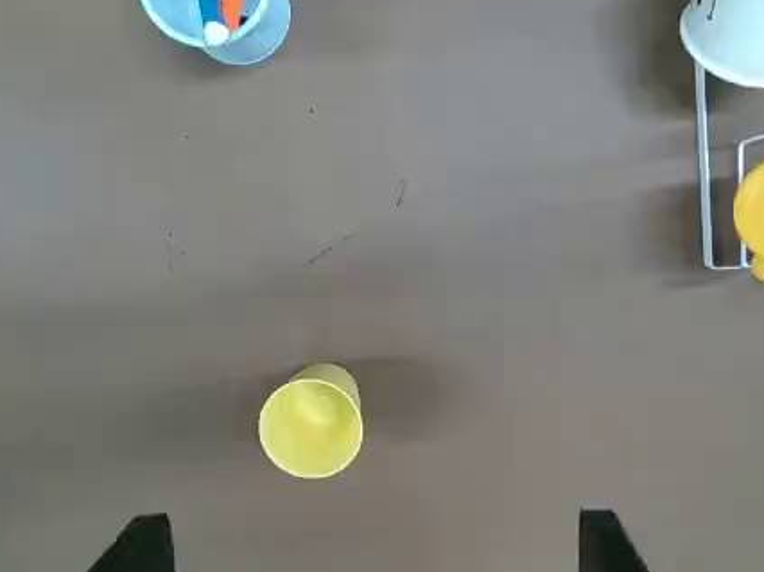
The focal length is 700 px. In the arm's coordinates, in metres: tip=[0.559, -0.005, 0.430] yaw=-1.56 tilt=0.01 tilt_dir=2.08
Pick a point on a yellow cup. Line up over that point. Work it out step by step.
Yellow cup: pixel (312, 425)
Spot straight below the gripper: (418, 275)
Offset right in the image ~ -0.086 m
Offset up in the image ~ -0.121 m
Image right, in the arm's axes = (cos(yaw), sin(yaw)) = (cos(-1.56), sin(-1.56)) = (0.011, -1.000)
Image up, in the arm's axes = (-sin(yaw), cos(yaw)) = (1.000, 0.011)
Move = offset right * image right + offset up * image up = -0.086 * (0.011, -1.000) + (-0.121) * (1.000, 0.011) = (-0.122, 0.085) m
Target = tip + move = (0.559, -0.005) + (-0.122, 0.085) = (0.437, 0.080) m
Distance to move = sqrt((-0.122)**2 + 0.085**2) = 0.149 m
Already lined up (within 0.02 m)? 0.149 >= 0.02, so no
